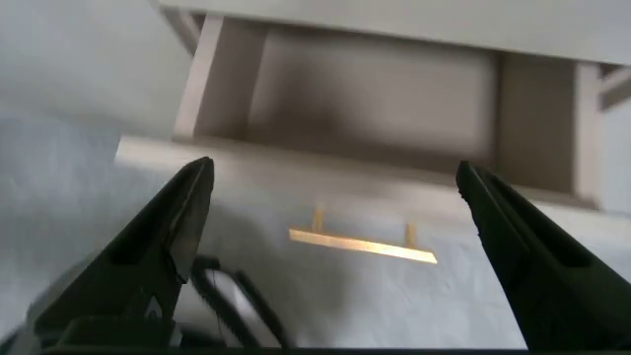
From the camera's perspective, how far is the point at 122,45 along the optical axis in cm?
30.9

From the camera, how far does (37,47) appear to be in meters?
0.342

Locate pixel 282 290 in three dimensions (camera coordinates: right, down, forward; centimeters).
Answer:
(-7.1, 25.9, 73.7)

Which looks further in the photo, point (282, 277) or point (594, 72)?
point (282, 277)

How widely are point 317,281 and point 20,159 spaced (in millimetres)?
815

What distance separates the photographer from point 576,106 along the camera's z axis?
265mm

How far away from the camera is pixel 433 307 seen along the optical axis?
2.304 ft

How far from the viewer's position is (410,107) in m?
0.427

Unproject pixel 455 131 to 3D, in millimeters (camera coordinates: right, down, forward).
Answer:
(184, -59, 418)

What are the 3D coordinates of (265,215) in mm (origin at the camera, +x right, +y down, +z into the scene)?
(-112, 90, 757)

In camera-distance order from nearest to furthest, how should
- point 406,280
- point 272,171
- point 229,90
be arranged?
point 272,171, point 229,90, point 406,280

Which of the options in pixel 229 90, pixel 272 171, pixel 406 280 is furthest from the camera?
pixel 406 280

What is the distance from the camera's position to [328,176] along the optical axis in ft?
0.810

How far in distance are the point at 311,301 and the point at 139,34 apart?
62.1 cm

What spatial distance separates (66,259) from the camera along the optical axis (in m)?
0.779

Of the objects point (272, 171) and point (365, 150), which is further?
point (365, 150)

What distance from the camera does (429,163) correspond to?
0.413 meters

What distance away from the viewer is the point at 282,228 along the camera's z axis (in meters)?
0.751

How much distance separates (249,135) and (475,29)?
0.294 metres

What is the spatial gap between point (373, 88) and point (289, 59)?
0.119m

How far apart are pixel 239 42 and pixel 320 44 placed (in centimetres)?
14.0

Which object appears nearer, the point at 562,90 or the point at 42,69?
the point at 562,90
